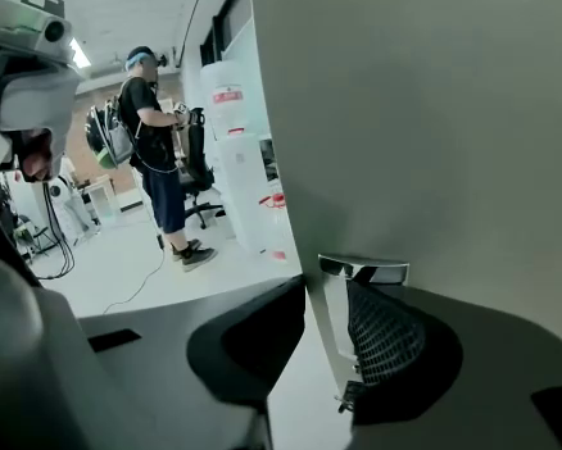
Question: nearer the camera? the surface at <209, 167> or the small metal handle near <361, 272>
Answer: small metal handle near <361, 272>

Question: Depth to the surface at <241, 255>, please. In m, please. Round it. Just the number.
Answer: 1.55

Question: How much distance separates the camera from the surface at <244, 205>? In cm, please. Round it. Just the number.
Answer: 133

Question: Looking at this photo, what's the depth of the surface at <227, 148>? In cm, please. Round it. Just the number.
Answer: 116

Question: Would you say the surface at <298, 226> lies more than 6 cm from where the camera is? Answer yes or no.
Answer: Yes

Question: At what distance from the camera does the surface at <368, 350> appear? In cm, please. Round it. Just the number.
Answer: 9

